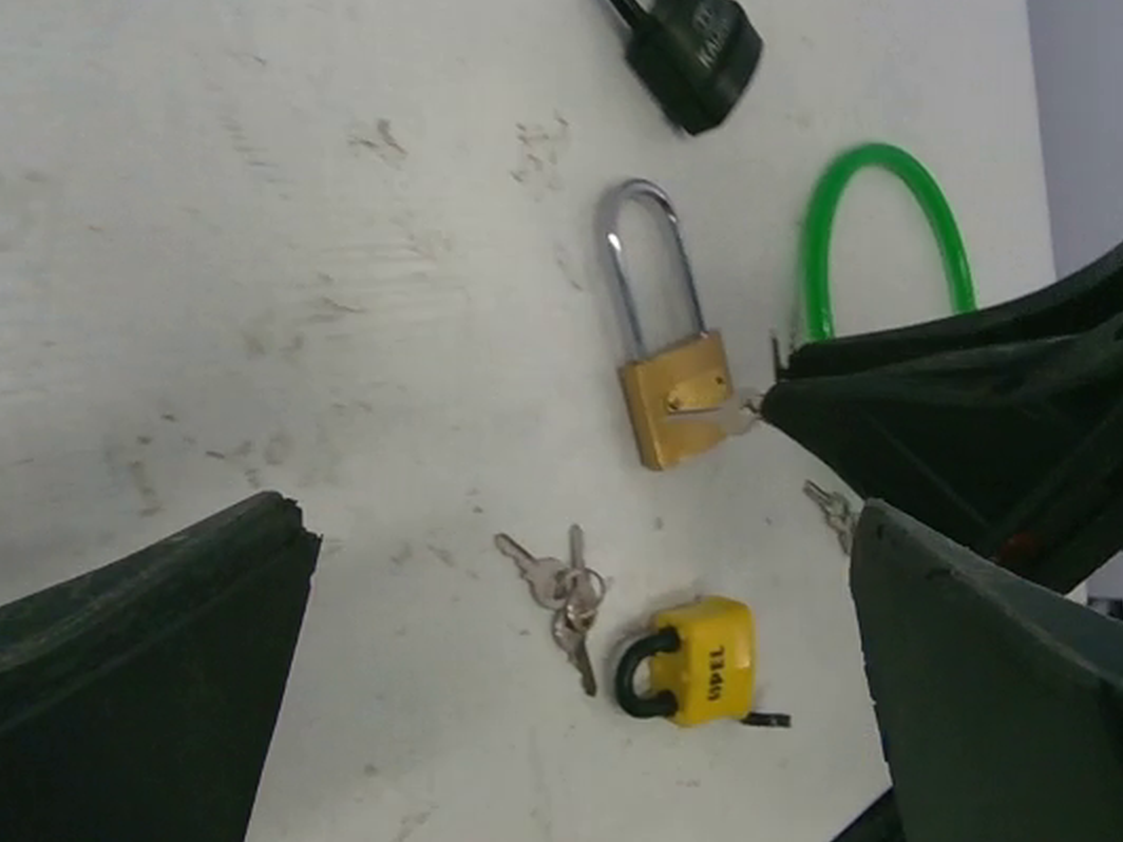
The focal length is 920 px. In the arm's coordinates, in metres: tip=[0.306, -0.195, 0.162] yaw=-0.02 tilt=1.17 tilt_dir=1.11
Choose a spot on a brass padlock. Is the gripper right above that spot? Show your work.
Brass padlock: pixel (672, 378)
Where the gripper would land: (209, 505)
Error right in the image ≈ 0.179 m
Error up in the image ≈ 0.053 m
Image right, in the arm's axes = (cos(yaw), sin(yaw)) = (cos(-0.02), sin(-0.02)) = (1.000, -0.020)
Image up, in the arm's axes = (-sin(yaw), cos(yaw)) = (0.020, 1.000)
Move = error right · image right + error up · image up = 0.179 · (1.000, -0.020) + 0.053 · (0.020, 1.000) = (0.180, 0.049) m
Goal = tip + move = (0.306, -0.195) + (0.180, 0.049) = (0.486, -0.146) m
Length of the move = √(0.180² + 0.049²) = 0.187 m
Lined up (within 0.02 m)? 0.187 ≥ 0.02, so no
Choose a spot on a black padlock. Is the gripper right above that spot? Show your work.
Black padlock: pixel (691, 45)
Where the gripper would land: (209, 505)
Error right in the image ≈ 0.173 m
Error up in the image ≈ 0.188 m
Image right, in the arm's axes = (cos(yaw), sin(yaw)) = (cos(-0.02), sin(-0.02)) = (1.000, -0.020)
Image up, in the arm's axes = (-sin(yaw), cos(yaw)) = (0.020, 1.000)
Move = error right · image right + error up · image up = 0.173 · (1.000, -0.020) + 0.188 · (0.020, 1.000) = (0.177, 0.185) m
Goal = tip + move = (0.306, -0.195) + (0.177, 0.185) = (0.483, -0.010) m
Length of the move = √(0.177² + 0.185²) = 0.256 m
Lined up (within 0.02 m)? 0.256 ≥ 0.02, so no
